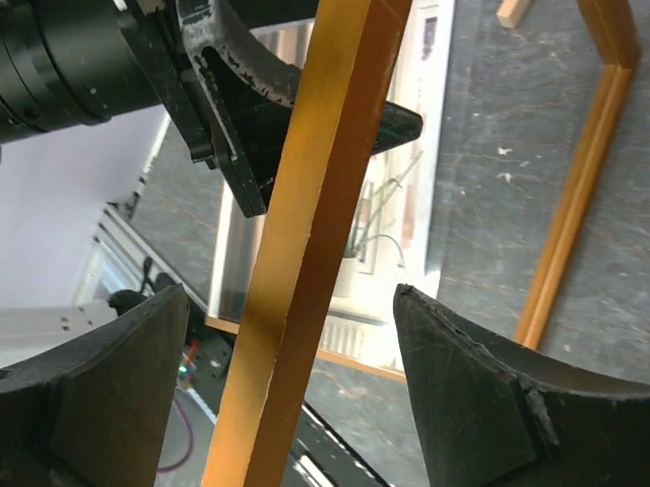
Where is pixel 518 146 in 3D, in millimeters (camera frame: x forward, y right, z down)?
(415, 177, -89)

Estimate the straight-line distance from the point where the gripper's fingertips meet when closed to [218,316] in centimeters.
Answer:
49.3

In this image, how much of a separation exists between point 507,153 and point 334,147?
1.124 feet

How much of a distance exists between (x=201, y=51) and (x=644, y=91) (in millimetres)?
392

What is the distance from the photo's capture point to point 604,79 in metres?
0.373

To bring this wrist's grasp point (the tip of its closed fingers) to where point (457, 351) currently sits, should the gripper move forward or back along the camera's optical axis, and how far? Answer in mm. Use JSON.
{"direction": "back", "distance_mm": 55}

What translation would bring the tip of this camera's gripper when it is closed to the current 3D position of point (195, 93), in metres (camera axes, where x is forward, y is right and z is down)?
(0.011, -0.036, -0.073)

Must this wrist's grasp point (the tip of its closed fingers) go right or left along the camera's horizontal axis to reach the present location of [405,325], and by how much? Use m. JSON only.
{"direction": "right", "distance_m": 0.037}

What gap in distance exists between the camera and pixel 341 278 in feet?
1.660

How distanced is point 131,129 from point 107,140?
0.153 ft

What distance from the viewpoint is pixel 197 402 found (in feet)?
2.055

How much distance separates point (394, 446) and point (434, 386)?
0.400 meters

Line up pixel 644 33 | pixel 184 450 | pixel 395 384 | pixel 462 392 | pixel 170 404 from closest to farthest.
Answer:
pixel 462 392
pixel 170 404
pixel 644 33
pixel 395 384
pixel 184 450

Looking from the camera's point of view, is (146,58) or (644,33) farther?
(644,33)

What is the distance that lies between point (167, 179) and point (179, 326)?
61.5 centimetres

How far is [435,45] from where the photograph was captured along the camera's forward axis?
1.511 ft

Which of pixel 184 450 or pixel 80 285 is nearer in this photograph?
pixel 184 450

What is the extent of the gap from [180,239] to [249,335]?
571 millimetres

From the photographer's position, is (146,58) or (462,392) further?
(146,58)

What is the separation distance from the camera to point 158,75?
0.149m

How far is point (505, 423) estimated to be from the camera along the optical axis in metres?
0.074

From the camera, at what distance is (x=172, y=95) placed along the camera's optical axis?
0.158m

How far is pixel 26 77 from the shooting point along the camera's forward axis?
0.491 ft

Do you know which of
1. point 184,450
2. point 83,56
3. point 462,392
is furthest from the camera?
point 184,450

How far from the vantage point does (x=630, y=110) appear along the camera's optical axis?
372mm

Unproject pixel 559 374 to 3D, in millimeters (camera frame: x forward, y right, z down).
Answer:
(77, 39, 22)

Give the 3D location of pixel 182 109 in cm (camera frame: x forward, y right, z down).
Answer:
(16.4, -5.5, -5.1)
